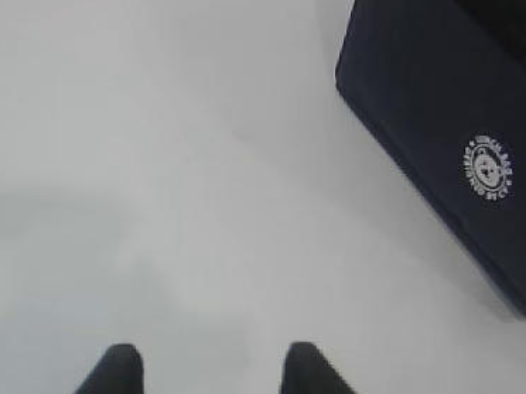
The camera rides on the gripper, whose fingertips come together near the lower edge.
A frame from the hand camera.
Up-down offset from the TCP line to the bag at (495, 67), per the wrist camera (inches)? Reply in plain English.

0.8 in up in the wrist view.

Am I to the right of the bag at (495, 67), meaning I should slide left? True or false?

False.

How far is the bag at (495, 67) from where the picture was taken (inches)? Reply in plain English.

Close to 12.1 in.

What is the distance between the camera and the small round white emblem at (488, 165) (inches)? Reply in plain English.

Roughly 13.1 in from the viewpoint.

Checking alignment with the small round white emblem at (488, 165): does the arm go left or right? Reply in plain English.

Pretty sure it's right.

